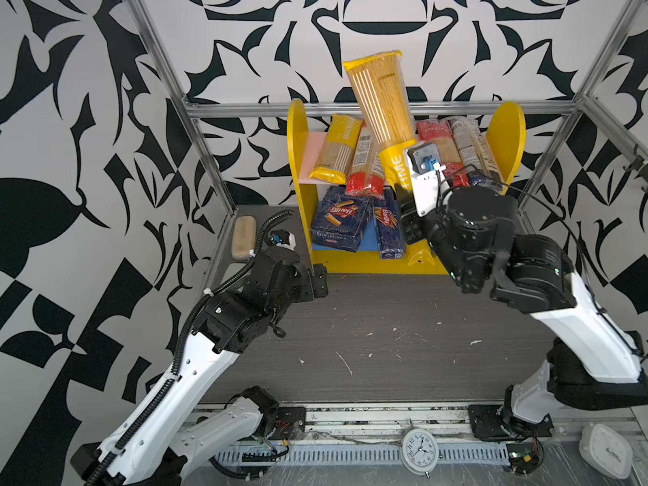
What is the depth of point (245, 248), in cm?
105.4
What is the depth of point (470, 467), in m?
0.697
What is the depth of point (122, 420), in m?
0.392
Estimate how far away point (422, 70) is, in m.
0.880
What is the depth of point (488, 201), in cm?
30.3
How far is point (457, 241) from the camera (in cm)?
33.2
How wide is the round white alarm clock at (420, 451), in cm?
8.1
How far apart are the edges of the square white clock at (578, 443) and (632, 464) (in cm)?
10.9
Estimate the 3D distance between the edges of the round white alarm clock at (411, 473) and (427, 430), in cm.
8.9
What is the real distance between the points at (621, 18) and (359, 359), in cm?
111.1
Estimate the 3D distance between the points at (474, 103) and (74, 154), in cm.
100.8
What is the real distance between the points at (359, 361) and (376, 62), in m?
0.715
